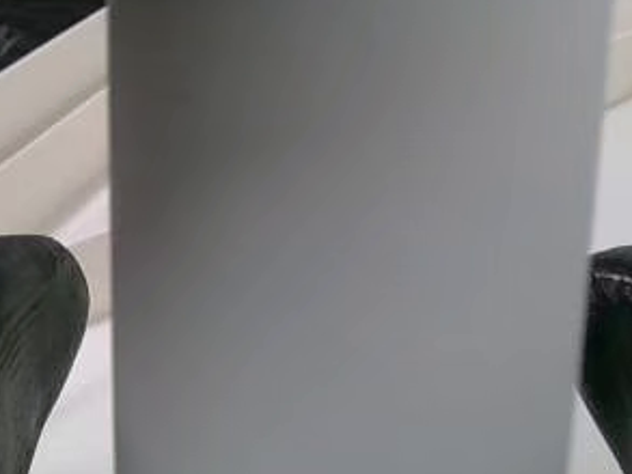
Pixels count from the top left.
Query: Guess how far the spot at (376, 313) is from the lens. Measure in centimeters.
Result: 6.5
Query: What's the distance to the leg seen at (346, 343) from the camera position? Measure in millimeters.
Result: 65
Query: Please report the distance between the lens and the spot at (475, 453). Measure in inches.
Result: 2.7
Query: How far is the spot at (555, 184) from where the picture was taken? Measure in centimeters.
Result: 6.8
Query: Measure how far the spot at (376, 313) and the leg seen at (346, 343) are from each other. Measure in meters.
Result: 0.003
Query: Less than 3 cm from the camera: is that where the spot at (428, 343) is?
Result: nope
